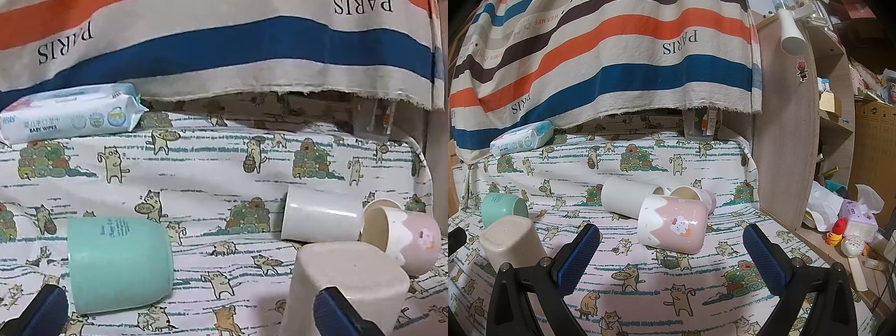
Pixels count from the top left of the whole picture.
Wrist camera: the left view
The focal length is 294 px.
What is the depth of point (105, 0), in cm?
36.6
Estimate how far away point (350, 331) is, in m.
0.078
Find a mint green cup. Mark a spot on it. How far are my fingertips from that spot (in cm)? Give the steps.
Where the fingertips would meet: pixel (188, 279), depth ~ 13.1 cm
Mint green cup: pixel (119, 262), depth ~ 23.1 cm
Forward = object depth - fingertip depth = 23.1 - 13.1 = 10.0 cm
Right of the fingertips ~ -5.6 cm
Down from the fingertips ~ 1.4 cm
Total distance = sqrt(forward**2 + right**2 + down**2) = sqrt(10.0**2 + (-5.6)**2 + 1.4**2) = 11.5 cm
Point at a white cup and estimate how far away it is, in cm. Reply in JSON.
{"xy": [320, 215], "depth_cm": 36.7}
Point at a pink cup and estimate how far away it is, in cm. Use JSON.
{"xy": [404, 237], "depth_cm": 26.9}
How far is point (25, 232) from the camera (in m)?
0.385
